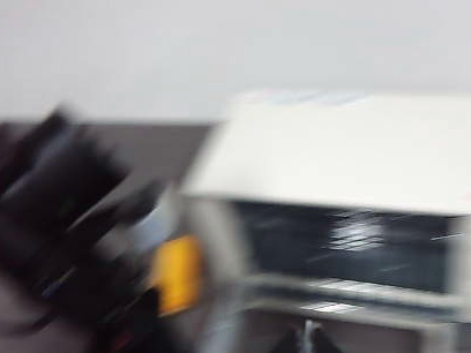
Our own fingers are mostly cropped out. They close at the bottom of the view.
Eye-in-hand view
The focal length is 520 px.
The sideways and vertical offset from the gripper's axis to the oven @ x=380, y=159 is 3.0 in to the right and 1.9 in down.
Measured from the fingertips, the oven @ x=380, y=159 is 17.0 in away.
